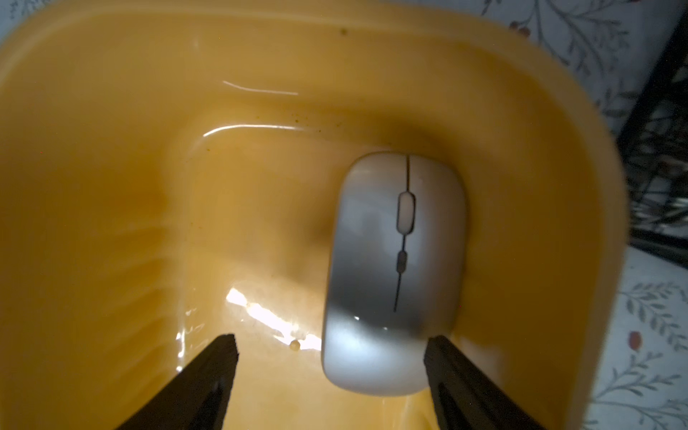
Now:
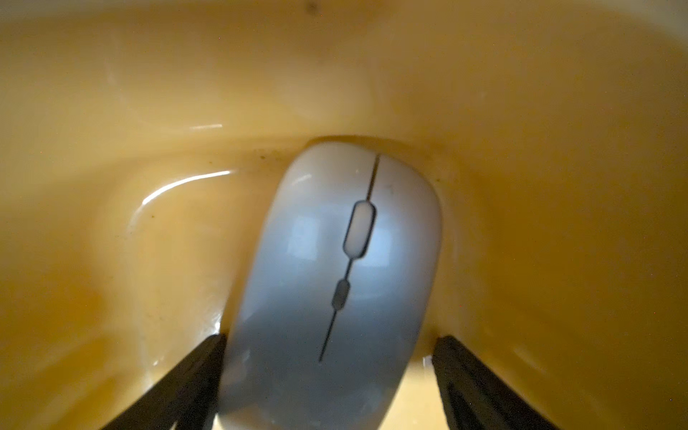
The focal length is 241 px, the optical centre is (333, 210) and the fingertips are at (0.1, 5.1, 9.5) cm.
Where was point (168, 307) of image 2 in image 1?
[206, 221]
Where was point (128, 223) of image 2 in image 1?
[189, 150]
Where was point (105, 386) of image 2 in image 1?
[151, 264]
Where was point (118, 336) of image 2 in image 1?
[169, 231]
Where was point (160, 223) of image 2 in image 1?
[213, 156]
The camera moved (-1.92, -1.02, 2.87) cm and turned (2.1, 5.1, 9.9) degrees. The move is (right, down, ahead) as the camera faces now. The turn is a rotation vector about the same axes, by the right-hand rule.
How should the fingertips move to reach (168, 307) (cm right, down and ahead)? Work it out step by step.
Match in image 1: (206, 221)
Lens distortion: small, but non-square pixels can throw off triangulation
Depth by eye ≈ 9.0 cm
Right of the camera ≈ -6.1 cm
Down from the camera ≈ 3.4 cm
Offset = (right, down, depth) − fingertips = (-6.1, 3.4, 9.0) − (0.1, 5.1, 9.5) = (-6.2, -1.7, -0.5) cm
Between the fingers? no
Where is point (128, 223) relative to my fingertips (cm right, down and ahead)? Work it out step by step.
Match in image 1: (189, 150)
Lens distortion: small, but non-square pixels can throw off triangulation
Depth by eye ≈ 8.3 cm
Right of the camera = (x − centre x) × depth / focal length = (128 − 333) × 8.3 / 241 = -7.1 cm
Down from the camera = (y − centre y) × depth / focal length = (223 − 210) × 8.3 / 241 = 0.4 cm
Offset = (right, down, depth) − fingertips = (-7.1, 0.4, 8.3) − (0.1, 5.1, 9.5) = (-7.2, -4.7, -1.2) cm
Between the fingers? no
